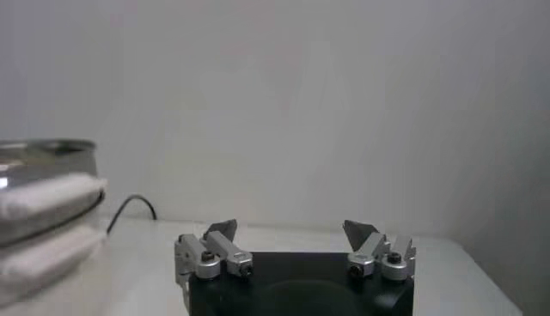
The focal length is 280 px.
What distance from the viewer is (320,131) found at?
0.59 m

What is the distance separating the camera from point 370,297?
0.13m

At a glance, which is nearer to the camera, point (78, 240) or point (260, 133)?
point (78, 240)

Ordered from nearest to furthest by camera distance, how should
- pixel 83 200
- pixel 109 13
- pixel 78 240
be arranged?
1. pixel 78 240
2. pixel 83 200
3. pixel 109 13

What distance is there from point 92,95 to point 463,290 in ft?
2.69

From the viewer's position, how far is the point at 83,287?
328 mm

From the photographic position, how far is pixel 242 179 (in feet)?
2.08

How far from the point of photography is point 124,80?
24.76 inches

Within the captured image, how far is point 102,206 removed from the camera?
0.70 meters

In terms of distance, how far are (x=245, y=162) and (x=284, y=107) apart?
0.15 metres

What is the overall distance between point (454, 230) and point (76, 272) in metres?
0.67

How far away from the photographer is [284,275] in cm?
14.3

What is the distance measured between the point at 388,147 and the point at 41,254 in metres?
0.56

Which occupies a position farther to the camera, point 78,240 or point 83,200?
point 83,200

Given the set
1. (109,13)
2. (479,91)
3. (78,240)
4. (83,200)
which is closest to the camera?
(78,240)

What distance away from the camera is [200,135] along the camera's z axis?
24.58 inches

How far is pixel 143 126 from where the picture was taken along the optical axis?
643 mm

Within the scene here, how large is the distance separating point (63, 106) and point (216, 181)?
418 millimetres

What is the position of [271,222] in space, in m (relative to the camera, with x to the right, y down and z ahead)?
(-0.016, 0.146, 0.647)

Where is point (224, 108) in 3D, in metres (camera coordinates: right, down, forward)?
(-0.115, -0.109, 0.604)

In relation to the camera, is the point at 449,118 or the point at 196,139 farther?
the point at 196,139

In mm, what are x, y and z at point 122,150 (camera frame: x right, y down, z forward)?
(-370, -20, 665)

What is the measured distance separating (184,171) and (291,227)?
0.28 meters
